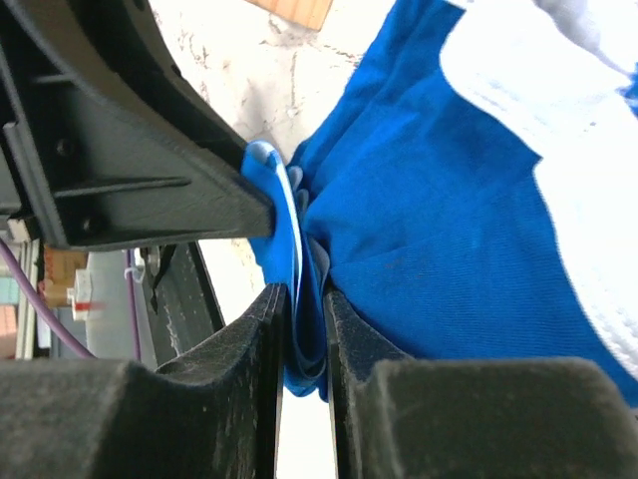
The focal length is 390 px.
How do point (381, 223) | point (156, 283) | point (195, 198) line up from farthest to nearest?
point (156, 283) → point (195, 198) → point (381, 223)

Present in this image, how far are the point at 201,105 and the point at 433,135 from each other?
11.1 centimetres

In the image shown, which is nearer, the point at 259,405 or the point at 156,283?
the point at 259,405

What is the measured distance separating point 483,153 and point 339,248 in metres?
0.054

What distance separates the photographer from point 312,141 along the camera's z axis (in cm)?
15.5

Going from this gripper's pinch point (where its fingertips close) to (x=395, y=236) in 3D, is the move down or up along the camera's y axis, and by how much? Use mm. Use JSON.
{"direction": "up", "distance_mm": 21}

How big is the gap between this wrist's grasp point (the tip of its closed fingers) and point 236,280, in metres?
0.097

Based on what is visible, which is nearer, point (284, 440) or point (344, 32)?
point (344, 32)

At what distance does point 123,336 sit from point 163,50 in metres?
0.436

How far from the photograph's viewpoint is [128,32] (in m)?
0.160

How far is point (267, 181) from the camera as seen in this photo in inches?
6.07

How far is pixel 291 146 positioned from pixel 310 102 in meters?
0.023

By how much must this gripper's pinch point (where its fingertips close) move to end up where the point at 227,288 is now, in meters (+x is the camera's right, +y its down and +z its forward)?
(-0.053, 0.010, 0.096)

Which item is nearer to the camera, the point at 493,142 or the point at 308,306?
the point at 493,142

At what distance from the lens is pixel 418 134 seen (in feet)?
0.374

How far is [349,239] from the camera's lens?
0.424ft

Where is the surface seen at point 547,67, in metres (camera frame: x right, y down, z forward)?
(0.052, -0.040, 0.089)

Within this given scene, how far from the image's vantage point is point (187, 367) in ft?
0.232

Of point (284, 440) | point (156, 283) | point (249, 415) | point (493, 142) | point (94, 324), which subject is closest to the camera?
point (249, 415)

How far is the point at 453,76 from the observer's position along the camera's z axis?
3.99 inches

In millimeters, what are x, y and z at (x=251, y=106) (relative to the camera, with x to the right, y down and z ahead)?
(-41, -79, 226)

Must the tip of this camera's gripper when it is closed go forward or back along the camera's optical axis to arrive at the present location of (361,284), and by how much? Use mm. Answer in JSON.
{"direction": "back", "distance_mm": 25}

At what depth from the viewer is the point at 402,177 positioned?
11.6 cm

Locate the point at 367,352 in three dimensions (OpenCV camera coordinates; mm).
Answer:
(9, 23, 82)

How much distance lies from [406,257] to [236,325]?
5.1 cm

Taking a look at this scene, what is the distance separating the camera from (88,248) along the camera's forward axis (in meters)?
0.149

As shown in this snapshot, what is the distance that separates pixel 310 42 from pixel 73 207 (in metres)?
0.123
